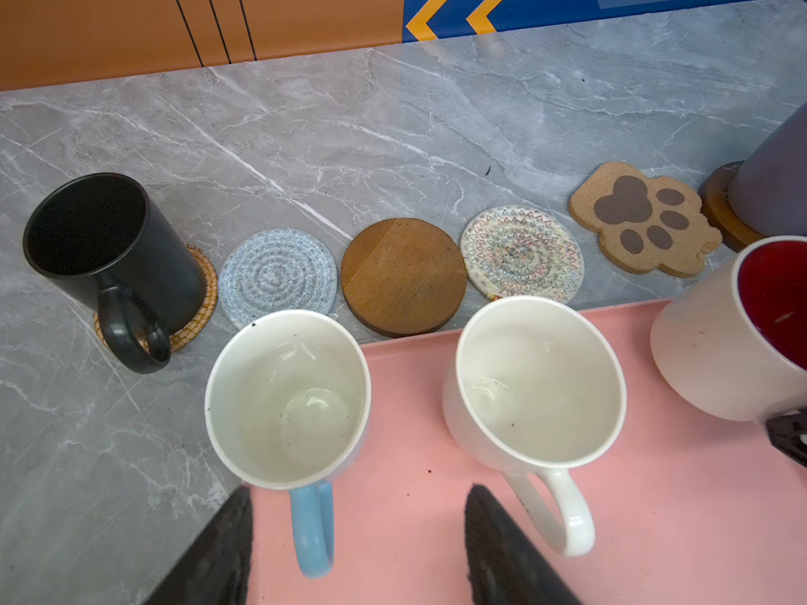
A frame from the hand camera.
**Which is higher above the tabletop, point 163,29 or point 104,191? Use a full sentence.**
Of point 163,29 and point 104,191, point 104,191 is higher.

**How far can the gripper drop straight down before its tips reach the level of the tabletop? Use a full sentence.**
The tool tip's height over the tabletop is 0.183 metres.

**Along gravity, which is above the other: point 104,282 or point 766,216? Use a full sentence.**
The one that's higher is point 104,282.

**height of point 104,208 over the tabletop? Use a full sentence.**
Measured up from the tabletop, point 104,208 is at 0.079 metres.

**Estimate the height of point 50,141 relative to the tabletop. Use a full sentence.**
Measured up from the tabletop, point 50,141 is at 0.000 metres.

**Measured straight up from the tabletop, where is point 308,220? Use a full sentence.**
Measured up from the tabletop, point 308,220 is at 0.000 metres.

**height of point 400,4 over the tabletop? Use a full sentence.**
Relative to the tabletop, the height of point 400,4 is 0.028 metres.

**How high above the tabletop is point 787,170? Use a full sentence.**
Measured up from the tabletop, point 787,170 is at 0.064 metres.

